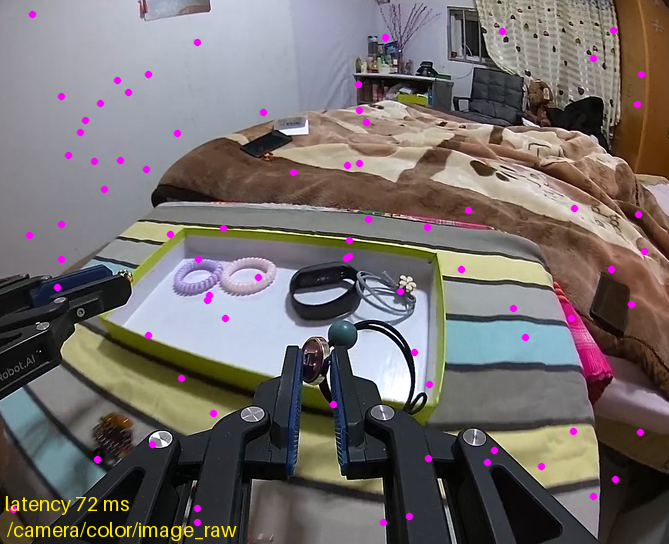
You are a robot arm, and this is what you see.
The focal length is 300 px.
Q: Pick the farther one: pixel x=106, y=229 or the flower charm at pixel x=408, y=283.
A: Pixel x=106, y=229 is the farther one.
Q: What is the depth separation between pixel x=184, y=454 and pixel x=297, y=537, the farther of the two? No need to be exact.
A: Pixel x=297, y=537 is 53 mm farther back.
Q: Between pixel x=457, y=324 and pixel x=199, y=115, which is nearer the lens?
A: Pixel x=457, y=324, I think.
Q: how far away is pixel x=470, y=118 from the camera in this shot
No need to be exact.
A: Approximately 1682 mm.
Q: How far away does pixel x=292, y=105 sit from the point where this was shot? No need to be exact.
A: Somewhere near 1826 mm.
